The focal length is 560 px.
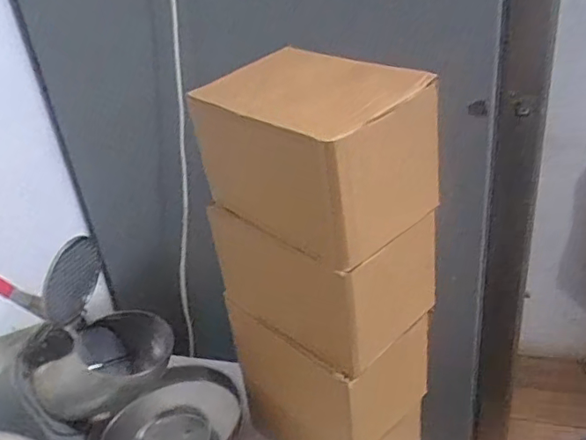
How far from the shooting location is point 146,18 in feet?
2.712

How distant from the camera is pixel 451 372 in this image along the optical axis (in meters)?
1.081

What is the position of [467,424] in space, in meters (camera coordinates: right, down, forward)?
(0.349, 0.408, 1.119)

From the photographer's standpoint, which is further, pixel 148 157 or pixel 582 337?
pixel 582 337

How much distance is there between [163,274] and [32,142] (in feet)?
1.115

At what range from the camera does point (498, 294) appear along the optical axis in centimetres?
100.3

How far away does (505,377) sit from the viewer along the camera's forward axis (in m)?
1.089

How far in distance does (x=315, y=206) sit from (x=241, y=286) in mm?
193

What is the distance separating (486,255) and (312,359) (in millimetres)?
482

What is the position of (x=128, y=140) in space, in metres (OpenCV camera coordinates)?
(-0.268, -0.130, 0.916)

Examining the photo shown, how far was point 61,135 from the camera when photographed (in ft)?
3.227

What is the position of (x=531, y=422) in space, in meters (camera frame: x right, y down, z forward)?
(0.789, 0.670, 1.852)

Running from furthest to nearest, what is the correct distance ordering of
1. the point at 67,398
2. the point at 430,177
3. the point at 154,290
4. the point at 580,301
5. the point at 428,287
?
the point at 580,301
the point at 154,290
the point at 67,398
the point at 428,287
the point at 430,177

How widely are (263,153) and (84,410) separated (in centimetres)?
44.2

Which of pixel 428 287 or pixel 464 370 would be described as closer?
pixel 428 287

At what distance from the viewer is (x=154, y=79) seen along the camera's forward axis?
0.852m

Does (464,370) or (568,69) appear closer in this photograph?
(464,370)

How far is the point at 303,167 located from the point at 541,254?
66.90 inches

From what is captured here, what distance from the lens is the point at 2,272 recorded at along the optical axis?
3.163 feet

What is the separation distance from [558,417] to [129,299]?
148.9 cm

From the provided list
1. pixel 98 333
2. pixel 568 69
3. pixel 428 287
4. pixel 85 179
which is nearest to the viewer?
pixel 428 287

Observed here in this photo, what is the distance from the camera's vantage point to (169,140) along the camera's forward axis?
0.871 m

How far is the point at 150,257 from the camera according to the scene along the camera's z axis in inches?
42.77
